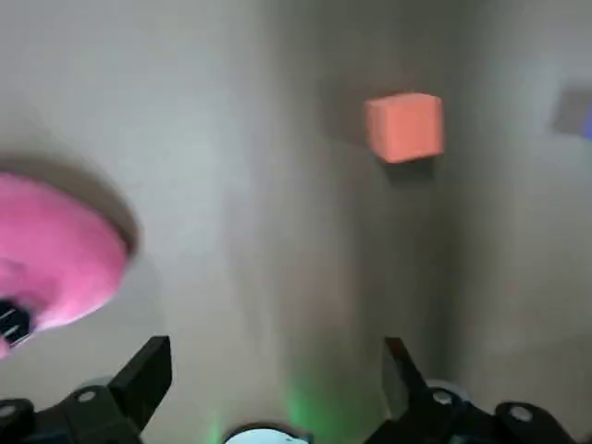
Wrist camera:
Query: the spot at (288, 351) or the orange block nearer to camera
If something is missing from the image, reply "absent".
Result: orange block
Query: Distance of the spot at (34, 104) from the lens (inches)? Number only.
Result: 15.5
